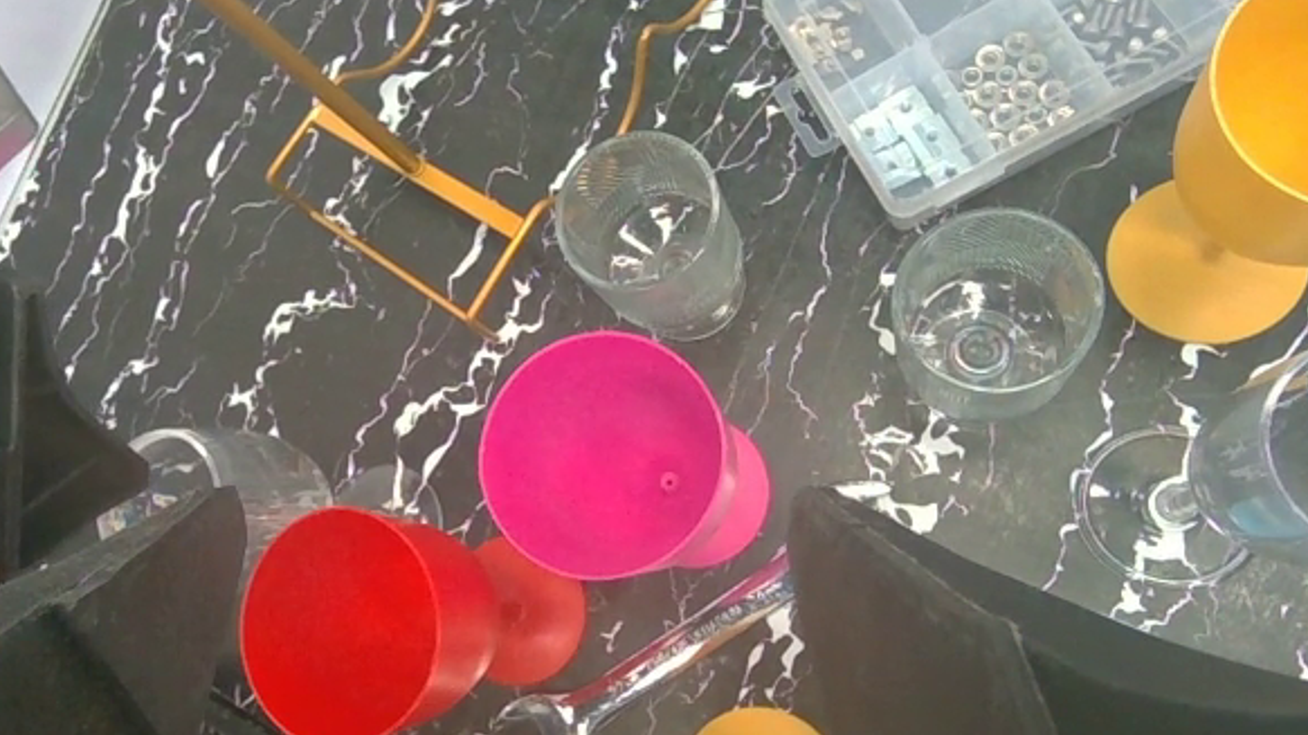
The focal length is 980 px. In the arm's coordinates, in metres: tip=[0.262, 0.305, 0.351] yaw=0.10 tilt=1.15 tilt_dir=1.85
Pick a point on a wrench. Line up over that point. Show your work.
Wrench: pixel (567, 718)
Spot straight below the gripper: (783, 582)
Offset right in the picture ~ -0.108 m
Offset up in the picture ~ -0.062 m
Picture right, in the arm's axes = (cos(yaw), sin(yaw)) = (cos(0.10), sin(0.10)) = (0.995, 0.100)
Picture up, in the arm's axes = (-sin(yaw), cos(yaw)) = (-0.100, 0.995)
Move = offset right * picture right + offset up * picture up = -0.108 * (0.995, 0.100) + (-0.062) * (-0.100, 0.995) = (-0.101, -0.072) m
New position = tip + move = (0.262, 0.305) + (-0.101, -0.072) = (0.161, 0.233) m
Distance to move = sqrt((-0.101)**2 + (-0.072)**2) = 0.124 m
Lined up before moving (within 0.02 m)? 0.124 >= 0.02, so no
